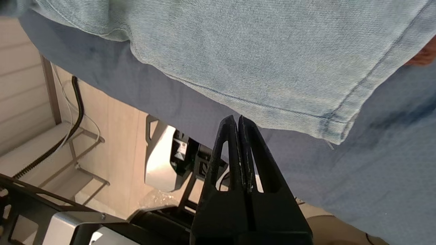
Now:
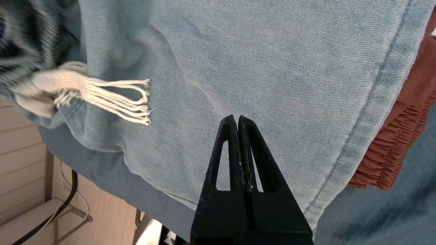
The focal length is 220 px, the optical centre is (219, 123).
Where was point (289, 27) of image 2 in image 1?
out of view
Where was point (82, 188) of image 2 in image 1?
[89, 111]
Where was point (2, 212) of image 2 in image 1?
[18, 134]
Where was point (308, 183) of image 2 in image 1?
[369, 51]
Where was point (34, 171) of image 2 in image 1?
[37, 95]
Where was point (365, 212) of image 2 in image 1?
[414, 98]
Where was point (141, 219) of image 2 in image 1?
[151, 136]
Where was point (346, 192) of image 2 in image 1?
[397, 76]
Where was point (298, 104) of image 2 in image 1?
out of view
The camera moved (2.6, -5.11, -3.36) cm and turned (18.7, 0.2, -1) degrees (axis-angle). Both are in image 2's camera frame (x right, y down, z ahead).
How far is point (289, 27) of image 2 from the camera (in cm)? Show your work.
Match in image 1: out of view, so can't triangulate
Depth ≈ 15.9 cm
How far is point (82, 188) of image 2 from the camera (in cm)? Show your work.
Match in image 1: (89, 111)
Lens distortion: small
Without the rotation = (89, 111) rotated by (-18.7, -0.2, 1) degrees = (83, 182)
Parallax in y = 182 - 188 = -6 px, too small to triangulate
Depth ≈ 136.2 cm
